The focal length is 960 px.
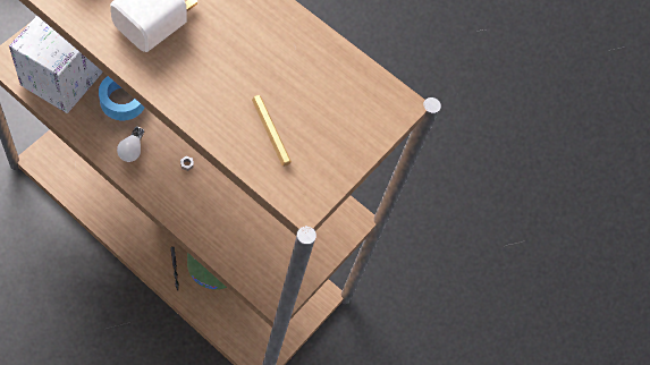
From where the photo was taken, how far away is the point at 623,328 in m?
1.26

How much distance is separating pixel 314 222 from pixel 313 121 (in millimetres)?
88

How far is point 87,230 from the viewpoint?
1216 mm

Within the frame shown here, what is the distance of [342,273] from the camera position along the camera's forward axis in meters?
1.24

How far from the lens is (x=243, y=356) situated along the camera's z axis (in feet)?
3.80

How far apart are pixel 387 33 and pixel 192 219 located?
55.9 centimetres

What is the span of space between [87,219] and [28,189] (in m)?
0.10

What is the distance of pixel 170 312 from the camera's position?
1186 mm

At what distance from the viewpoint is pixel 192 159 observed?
39.17 inches

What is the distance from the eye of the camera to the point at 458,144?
134.6 centimetres

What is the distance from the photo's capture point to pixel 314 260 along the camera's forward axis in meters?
0.97

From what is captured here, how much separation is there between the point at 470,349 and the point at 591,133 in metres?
0.38

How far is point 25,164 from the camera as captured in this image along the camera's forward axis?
123.0cm

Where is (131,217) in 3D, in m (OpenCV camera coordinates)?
(-0.249, 0.045, 1.218)

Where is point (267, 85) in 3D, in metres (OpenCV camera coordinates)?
(-0.047, -0.079, 0.778)

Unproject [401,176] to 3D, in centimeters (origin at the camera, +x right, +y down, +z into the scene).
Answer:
(7.0, -0.6, 89.3)
